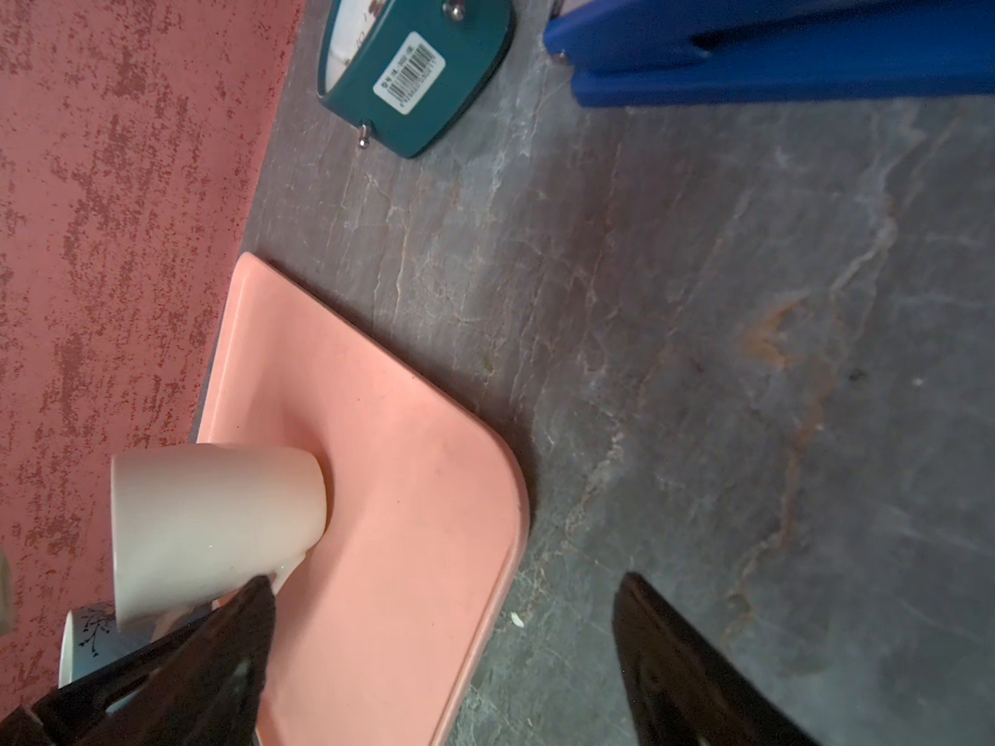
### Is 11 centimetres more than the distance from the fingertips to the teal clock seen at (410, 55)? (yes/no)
no

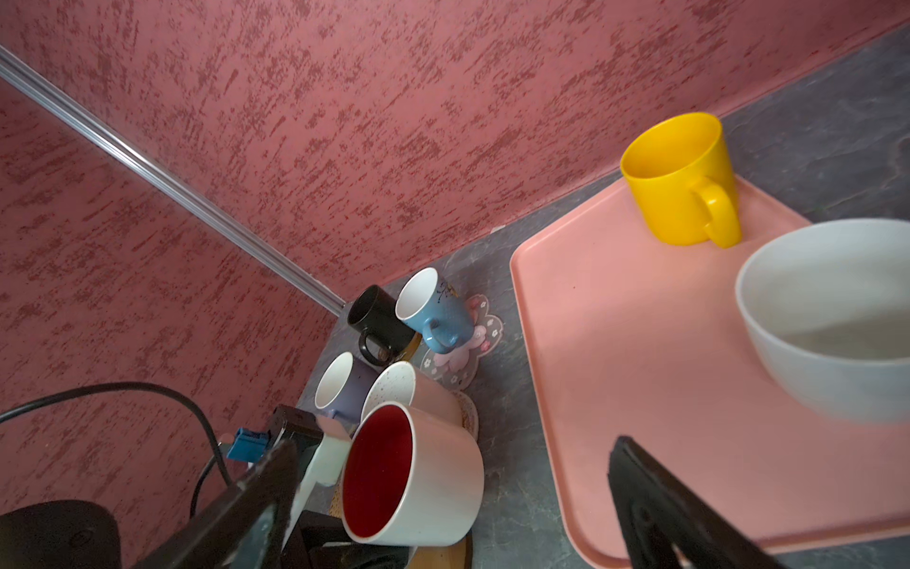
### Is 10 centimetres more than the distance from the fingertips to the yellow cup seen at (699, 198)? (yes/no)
no

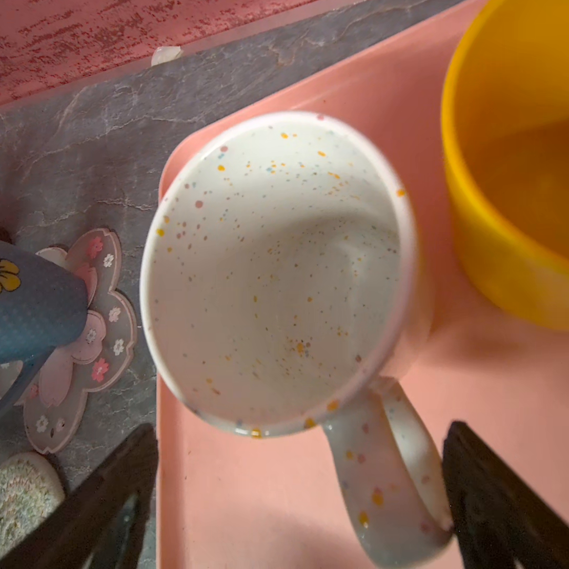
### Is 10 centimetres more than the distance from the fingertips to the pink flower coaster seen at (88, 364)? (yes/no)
no

